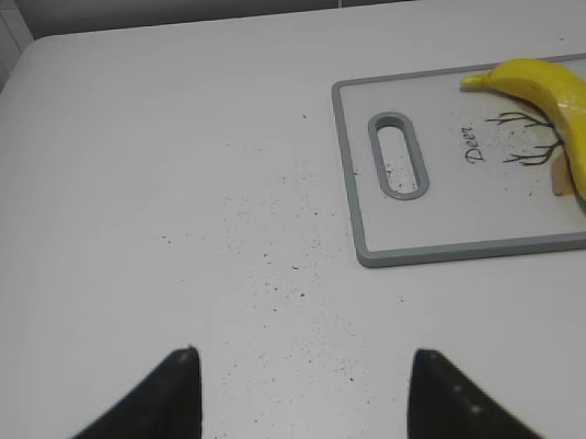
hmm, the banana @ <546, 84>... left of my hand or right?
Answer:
right
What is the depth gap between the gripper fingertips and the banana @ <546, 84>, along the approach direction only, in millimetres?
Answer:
379 millimetres
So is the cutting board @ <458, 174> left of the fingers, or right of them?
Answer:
right
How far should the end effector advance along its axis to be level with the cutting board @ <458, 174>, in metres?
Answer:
0.337 metres
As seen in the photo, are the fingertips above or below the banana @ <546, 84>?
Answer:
below
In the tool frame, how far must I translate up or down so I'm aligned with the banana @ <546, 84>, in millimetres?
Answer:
40 millimetres up
